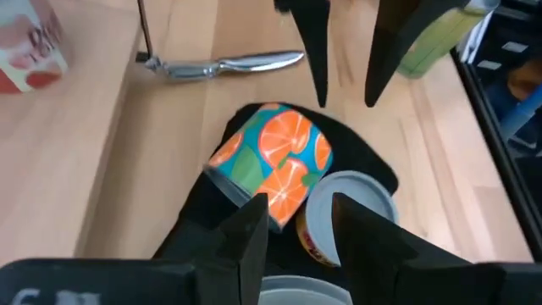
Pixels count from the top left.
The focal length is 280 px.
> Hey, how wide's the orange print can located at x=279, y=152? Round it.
For the orange print can located at x=279, y=152, the width is 2in.
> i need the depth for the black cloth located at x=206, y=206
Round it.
The black cloth located at x=206, y=206 sits 8in from the camera.
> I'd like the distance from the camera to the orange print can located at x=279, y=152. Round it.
The depth of the orange print can located at x=279, y=152 is 6in.
